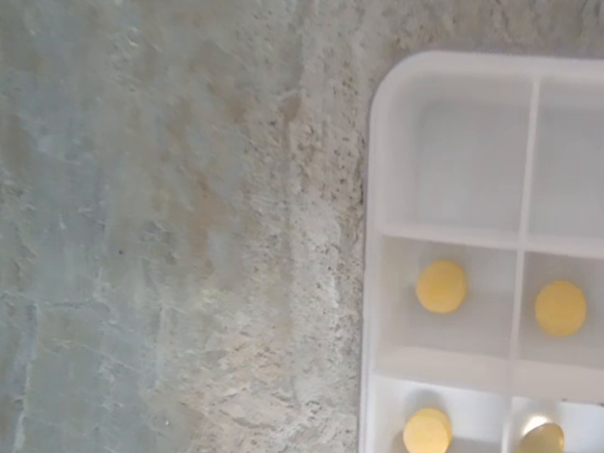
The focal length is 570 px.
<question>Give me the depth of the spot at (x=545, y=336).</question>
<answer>Maybe 115 mm.</answer>
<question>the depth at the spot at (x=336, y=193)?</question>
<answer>Looks like 135 mm.</answer>
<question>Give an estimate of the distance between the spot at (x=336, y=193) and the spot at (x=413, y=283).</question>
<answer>About 26 mm.</answer>
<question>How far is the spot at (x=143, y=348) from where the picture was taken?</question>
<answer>Roughly 161 mm.</answer>
